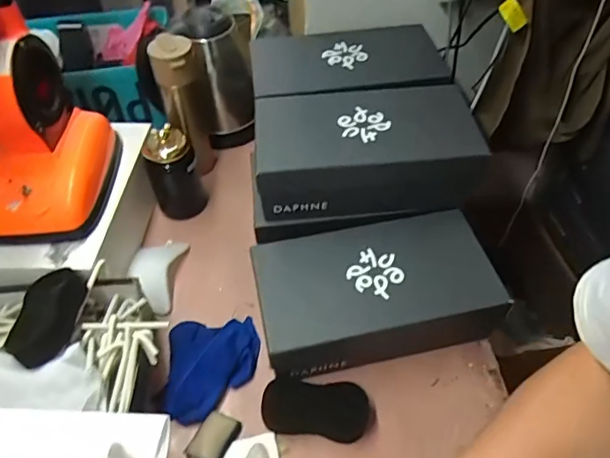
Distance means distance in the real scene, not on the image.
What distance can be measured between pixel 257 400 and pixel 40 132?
0.430 metres

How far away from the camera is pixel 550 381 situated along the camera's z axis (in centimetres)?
38.4

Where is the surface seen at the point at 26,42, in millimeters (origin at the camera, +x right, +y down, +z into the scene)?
(-333, -223, 590)

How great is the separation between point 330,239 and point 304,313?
0.118 meters

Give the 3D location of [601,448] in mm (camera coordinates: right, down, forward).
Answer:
(222, 164, 368)

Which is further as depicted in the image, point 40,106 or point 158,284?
point 158,284

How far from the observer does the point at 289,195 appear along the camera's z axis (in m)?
0.645

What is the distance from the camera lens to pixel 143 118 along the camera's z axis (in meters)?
0.917

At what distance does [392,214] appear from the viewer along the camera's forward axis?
0.684 metres

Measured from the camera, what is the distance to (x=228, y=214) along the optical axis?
840mm

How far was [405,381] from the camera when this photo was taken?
0.635 metres

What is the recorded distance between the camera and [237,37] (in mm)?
820

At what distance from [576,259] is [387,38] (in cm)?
74.0

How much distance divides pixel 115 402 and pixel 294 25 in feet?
2.759

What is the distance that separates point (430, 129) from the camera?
2.126 ft

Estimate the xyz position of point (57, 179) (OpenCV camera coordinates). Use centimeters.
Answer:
(-31.3, -6.3, 62.2)

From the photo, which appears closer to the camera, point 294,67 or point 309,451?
point 309,451

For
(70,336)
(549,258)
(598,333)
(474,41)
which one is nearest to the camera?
(598,333)

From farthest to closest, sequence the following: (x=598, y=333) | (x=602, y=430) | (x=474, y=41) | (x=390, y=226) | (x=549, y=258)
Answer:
(x=549, y=258)
(x=474, y=41)
(x=390, y=226)
(x=602, y=430)
(x=598, y=333)

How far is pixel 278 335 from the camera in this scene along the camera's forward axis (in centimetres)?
56.7

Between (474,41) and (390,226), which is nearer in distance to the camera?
(390,226)

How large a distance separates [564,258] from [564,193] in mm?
182

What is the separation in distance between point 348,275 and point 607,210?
0.785 meters
